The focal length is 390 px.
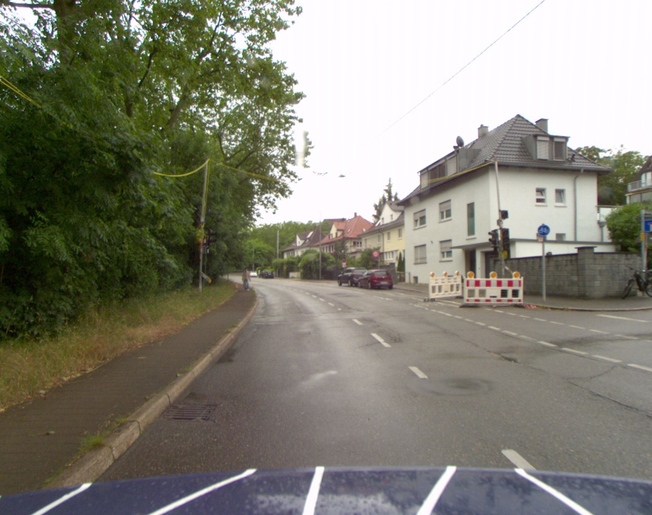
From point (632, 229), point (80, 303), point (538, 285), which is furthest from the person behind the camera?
point (632, 229)

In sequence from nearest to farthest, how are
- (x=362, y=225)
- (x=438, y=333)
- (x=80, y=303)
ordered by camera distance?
(x=80, y=303), (x=438, y=333), (x=362, y=225)

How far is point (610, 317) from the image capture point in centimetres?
1142

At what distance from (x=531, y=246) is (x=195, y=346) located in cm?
1874

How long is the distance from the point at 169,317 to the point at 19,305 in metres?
3.65

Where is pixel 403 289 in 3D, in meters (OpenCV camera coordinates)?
(5.42, 2.29, 27.23)

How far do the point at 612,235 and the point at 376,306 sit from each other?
14942 mm

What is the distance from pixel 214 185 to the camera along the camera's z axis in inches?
664

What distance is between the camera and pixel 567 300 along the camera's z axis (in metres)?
15.1

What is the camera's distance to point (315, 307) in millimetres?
16474

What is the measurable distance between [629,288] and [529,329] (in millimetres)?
6978

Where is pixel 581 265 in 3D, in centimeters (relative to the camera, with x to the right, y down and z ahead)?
(945, 33, 1455)

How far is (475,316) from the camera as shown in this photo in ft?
41.5

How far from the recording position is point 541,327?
1010 centimetres

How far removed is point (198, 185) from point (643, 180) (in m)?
64.0

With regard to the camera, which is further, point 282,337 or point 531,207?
point 531,207

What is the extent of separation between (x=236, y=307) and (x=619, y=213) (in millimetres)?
21174

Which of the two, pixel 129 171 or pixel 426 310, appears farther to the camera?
pixel 426 310

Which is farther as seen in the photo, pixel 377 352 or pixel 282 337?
pixel 282 337

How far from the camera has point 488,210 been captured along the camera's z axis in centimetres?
2438

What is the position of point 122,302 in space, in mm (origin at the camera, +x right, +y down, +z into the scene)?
(-5795, 1280, 10934)

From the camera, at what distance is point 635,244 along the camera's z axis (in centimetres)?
2091

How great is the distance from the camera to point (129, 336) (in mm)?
8089
